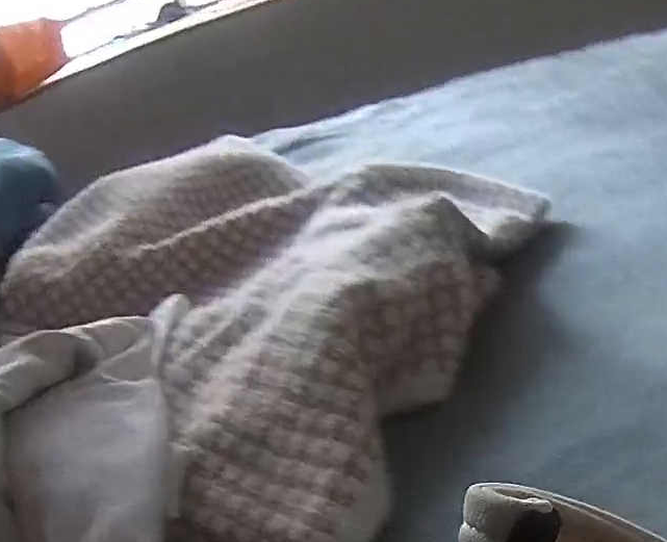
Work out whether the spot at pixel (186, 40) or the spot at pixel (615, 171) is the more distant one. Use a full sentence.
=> From the camera's viewpoint, the farther of the spot at pixel (186, 40) and the spot at pixel (615, 171) is the spot at pixel (186, 40).
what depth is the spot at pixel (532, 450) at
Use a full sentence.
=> Relative to the camera, the spot at pixel (532, 450) sits at a depth of 29.5 cm.
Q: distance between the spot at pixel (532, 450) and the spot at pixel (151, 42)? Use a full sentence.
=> The spot at pixel (532, 450) and the spot at pixel (151, 42) sit about 135.6 cm from each other.
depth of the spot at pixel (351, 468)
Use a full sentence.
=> From the viewpoint of this photo, the spot at pixel (351, 468) is 29.0 cm away.
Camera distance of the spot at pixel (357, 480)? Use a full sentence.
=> The camera's distance to the spot at pixel (357, 480) comes out to 28.7 cm.
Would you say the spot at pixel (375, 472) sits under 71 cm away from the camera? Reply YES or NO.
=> YES.
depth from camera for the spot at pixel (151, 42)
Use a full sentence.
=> The spot at pixel (151, 42) lies at roughly 146.4 cm from the camera.
